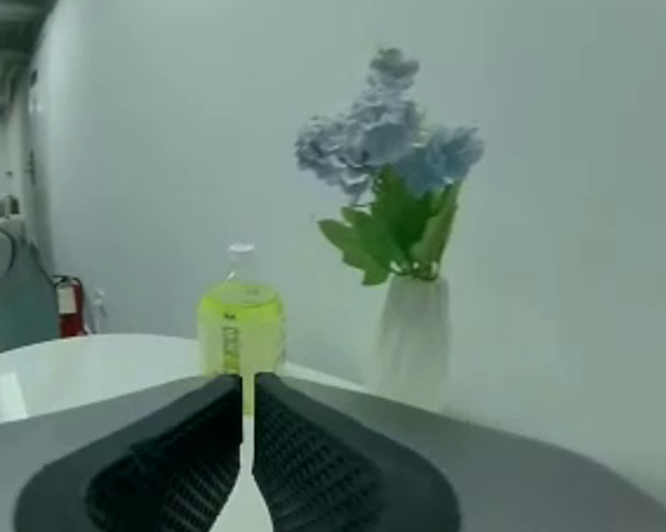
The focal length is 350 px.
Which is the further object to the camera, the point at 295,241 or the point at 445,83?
the point at 295,241

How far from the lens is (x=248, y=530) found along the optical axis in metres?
0.284

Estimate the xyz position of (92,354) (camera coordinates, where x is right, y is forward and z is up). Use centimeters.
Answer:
(-37.4, 49.1, -15.7)

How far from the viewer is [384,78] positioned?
177 millimetres

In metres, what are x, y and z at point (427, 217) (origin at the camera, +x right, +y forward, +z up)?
(0.067, 0.254, 0.033)

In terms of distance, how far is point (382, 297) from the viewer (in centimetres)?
49.6

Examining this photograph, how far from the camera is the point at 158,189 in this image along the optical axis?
2.766 ft

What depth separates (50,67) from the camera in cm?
168.8

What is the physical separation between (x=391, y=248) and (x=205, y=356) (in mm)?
274

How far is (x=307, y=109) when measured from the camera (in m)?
0.503

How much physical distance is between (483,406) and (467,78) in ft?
1.246

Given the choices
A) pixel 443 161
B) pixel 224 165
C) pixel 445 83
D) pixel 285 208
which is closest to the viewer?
pixel 443 161

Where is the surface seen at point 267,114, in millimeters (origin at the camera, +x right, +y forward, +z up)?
(-105, 557, 255)

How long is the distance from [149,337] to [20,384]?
226 mm

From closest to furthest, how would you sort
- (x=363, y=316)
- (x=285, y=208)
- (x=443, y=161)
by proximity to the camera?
(x=443, y=161)
(x=363, y=316)
(x=285, y=208)

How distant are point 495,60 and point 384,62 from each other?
0.805 feet

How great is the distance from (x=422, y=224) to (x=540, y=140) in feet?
0.633

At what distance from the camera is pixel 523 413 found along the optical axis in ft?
1.322

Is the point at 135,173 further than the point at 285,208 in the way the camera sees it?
Yes

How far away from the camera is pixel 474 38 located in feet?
1.128

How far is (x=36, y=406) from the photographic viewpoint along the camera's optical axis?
354 millimetres

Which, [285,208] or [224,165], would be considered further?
[224,165]

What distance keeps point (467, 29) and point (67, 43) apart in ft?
6.841
